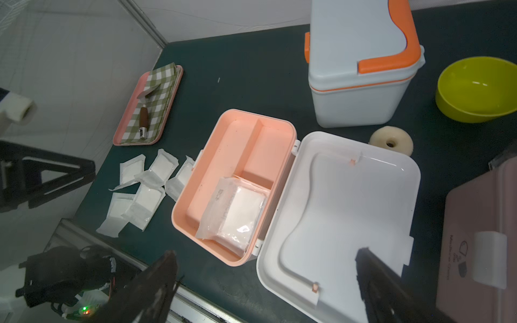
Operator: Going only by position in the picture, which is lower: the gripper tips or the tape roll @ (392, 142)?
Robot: The gripper tips are lower in the picture.
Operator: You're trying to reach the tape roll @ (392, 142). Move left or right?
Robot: For the tape roll @ (392, 142), it's right.
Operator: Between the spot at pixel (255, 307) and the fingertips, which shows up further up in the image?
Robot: The fingertips are further up in the image.
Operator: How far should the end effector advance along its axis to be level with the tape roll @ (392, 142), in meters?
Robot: 0.256 meters in the pointing direction.
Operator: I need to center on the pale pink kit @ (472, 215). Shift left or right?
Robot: That's right.
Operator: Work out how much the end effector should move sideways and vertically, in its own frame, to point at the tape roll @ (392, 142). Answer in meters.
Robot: Move the gripper 0.241 meters right and 0.039 meters down.
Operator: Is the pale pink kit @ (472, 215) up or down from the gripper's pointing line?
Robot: It's down in the gripper's frame.
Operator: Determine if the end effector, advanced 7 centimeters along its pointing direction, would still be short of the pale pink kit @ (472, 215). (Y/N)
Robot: Y
